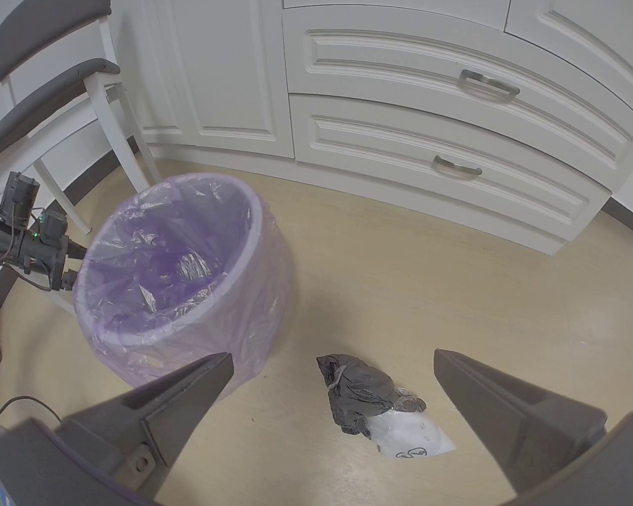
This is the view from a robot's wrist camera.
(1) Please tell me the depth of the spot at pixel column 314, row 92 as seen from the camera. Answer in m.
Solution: about 0.401 m
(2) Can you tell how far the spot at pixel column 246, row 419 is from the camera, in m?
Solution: about 0.291 m
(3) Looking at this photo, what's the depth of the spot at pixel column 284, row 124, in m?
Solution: about 0.495 m
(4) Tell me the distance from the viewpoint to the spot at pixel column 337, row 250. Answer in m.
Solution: about 0.487 m
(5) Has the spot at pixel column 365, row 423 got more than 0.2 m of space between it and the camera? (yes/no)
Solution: yes
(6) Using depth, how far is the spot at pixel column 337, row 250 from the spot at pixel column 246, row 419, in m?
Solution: about 0.369 m
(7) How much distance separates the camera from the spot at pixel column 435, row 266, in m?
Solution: about 0.445 m
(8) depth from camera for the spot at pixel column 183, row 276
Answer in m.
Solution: about 0.319 m
